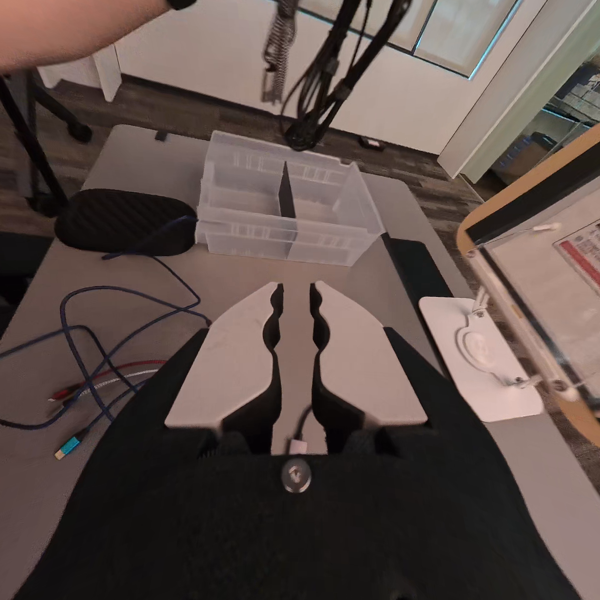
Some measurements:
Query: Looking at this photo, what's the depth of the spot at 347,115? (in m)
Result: roughly 2.597 m
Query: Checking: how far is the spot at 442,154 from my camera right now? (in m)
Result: roughly 3.064 m
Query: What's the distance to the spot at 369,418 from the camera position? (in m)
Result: roughly 0.064 m
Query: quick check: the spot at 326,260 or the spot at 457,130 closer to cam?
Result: the spot at 326,260
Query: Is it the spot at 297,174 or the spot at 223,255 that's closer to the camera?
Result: the spot at 223,255
